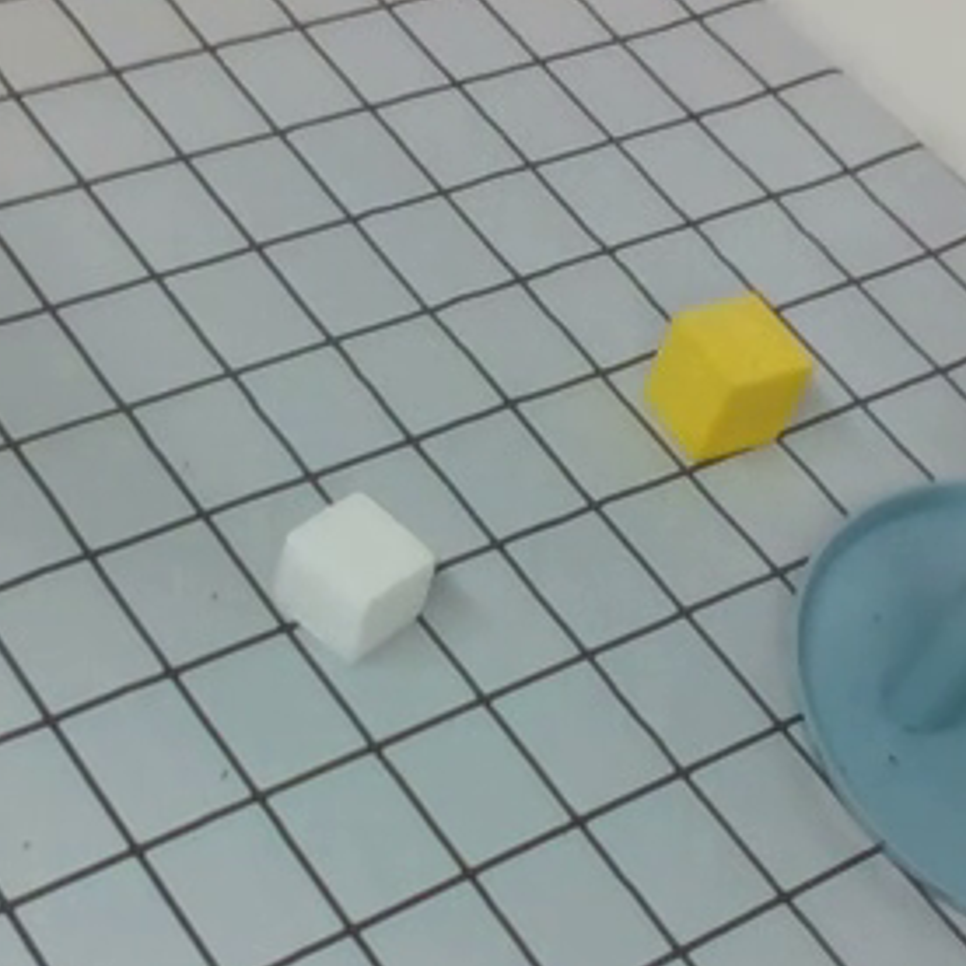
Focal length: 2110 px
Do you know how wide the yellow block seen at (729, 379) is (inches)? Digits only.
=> 1.9
